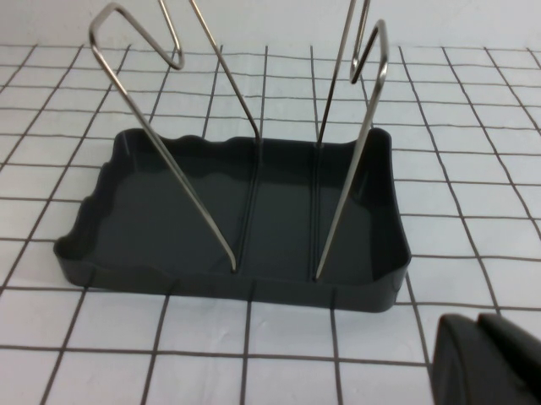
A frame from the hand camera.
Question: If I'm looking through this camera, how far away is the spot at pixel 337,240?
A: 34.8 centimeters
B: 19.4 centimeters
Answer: A

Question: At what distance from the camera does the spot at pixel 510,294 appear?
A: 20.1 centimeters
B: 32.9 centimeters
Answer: B

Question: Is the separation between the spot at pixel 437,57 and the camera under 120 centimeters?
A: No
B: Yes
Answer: B

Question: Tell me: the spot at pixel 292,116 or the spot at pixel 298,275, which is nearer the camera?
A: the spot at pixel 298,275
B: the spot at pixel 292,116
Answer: A

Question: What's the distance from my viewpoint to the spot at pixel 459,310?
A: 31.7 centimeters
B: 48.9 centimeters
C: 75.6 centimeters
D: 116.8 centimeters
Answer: A

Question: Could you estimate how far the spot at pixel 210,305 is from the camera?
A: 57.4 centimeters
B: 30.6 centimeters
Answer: B

